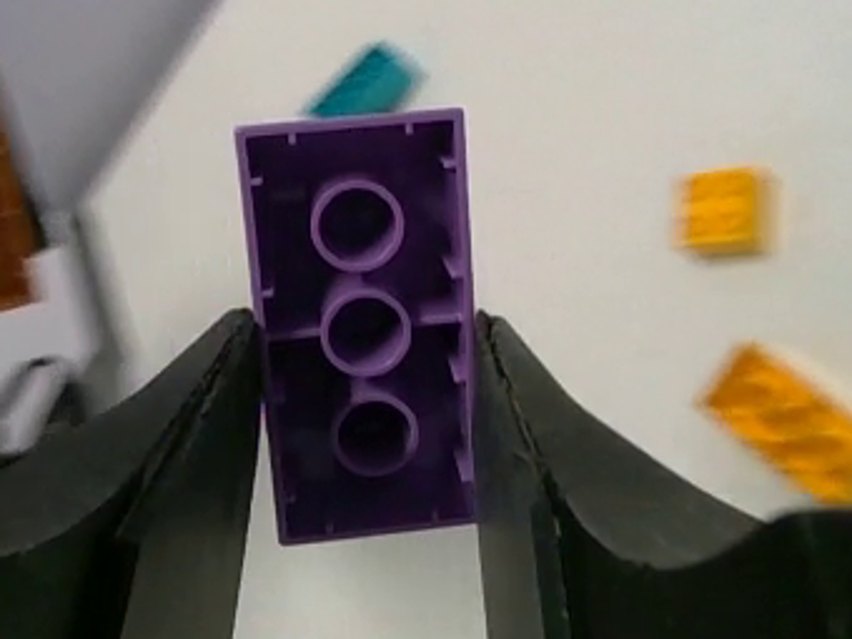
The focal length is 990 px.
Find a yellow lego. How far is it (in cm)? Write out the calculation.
Position in the image: (808, 437)
Opposite edges: (771, 463), (823, 395)
Apparent size = √((823 - 771)² + (463 - 395)²) = 86 px
Real size ≈ 3.0 cm
Distance = focal length · real size / apparent size = 990 · 3.0 / 86 = 34.5 cm
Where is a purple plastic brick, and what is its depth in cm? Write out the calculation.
Position in the image: (352, 199)
Opposite edges: (348, 119), (387, 531)
Apparent size = √((387 - 348)² + (531 - 119)²) = 414 px
Real size ≈ 6.2 cm
Distance = focal length · real size / apparent size = 990 · 6.2 / 414 = 14.8 cm
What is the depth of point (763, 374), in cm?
36.3
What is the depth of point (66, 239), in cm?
86.4
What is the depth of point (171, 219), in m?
0.746
